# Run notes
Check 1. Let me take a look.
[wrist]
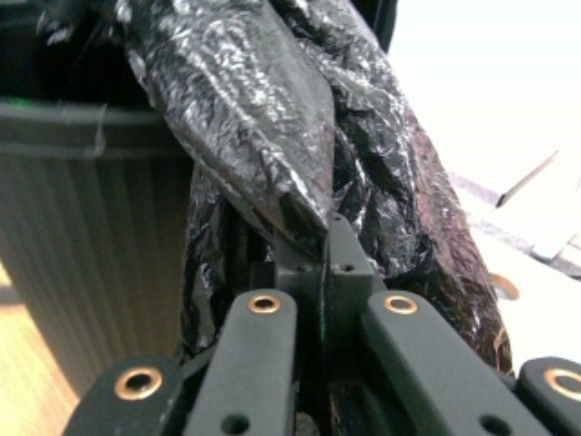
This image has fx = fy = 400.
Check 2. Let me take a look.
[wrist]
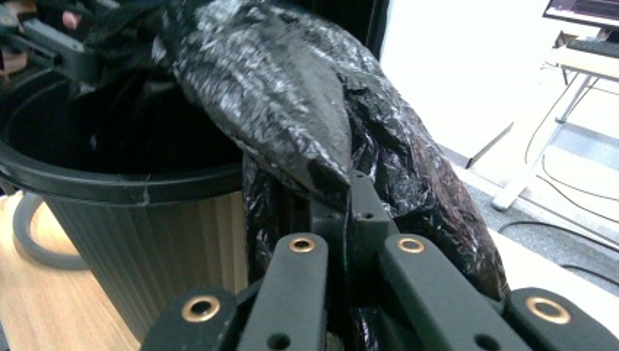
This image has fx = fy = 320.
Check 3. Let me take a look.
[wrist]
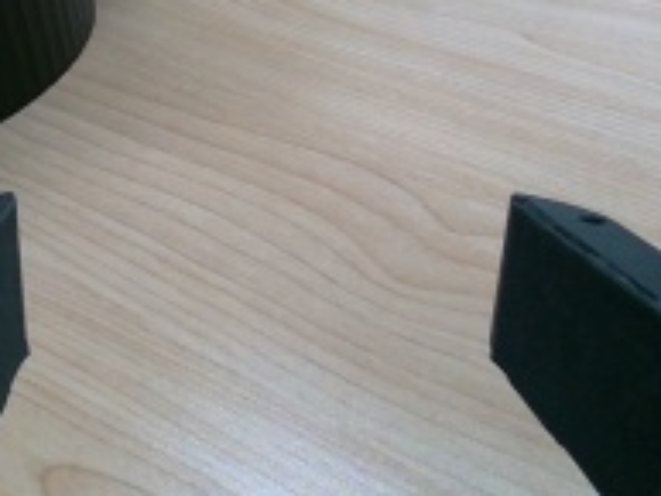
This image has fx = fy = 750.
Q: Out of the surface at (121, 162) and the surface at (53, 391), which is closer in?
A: The surface at (53, 391).
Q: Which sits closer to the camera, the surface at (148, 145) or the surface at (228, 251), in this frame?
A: The surface at (228, 251).
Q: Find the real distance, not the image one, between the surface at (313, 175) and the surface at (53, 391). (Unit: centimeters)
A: 10.5 cm.
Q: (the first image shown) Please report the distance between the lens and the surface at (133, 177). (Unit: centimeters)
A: 14.2 cm.
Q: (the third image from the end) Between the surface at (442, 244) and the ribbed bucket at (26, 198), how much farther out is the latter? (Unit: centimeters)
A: 2.8 cm.
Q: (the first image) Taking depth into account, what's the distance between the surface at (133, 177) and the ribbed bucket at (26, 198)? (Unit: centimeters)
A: 4.7 cm.
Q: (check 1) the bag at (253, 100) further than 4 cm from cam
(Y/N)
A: Y.
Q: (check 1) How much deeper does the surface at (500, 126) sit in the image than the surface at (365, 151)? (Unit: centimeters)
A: 186.1 cm.
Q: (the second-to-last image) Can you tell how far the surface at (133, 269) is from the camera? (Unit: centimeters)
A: 21.6 cm.
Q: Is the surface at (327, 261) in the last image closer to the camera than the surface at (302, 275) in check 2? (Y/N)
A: N.
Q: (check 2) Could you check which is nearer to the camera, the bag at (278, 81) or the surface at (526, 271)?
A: The bag at (278, 81).
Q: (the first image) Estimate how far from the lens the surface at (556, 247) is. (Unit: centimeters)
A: 157.8 cm.
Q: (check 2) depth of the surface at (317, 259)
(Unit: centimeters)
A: 6.6 cm.
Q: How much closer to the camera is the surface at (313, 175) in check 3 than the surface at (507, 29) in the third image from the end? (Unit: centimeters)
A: 147.7 cm.
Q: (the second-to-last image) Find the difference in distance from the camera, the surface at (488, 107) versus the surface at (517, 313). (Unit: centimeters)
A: 183.9 cm.
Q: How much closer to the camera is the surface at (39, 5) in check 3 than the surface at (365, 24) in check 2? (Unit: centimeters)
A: 116.9 cm.
